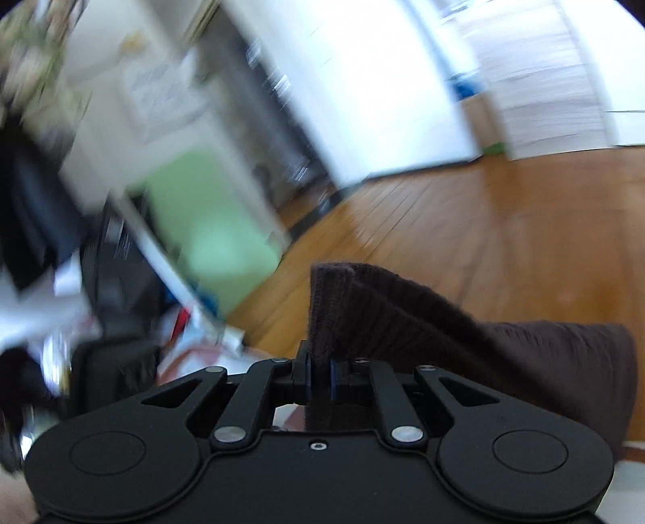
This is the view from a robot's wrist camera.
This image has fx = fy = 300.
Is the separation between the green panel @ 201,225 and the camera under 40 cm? No
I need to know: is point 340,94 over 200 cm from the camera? No
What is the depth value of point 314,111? 156.1 cm
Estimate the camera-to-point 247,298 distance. 105.1 cm
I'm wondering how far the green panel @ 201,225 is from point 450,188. 93.5 cm
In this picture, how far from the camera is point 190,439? 5.3 cm
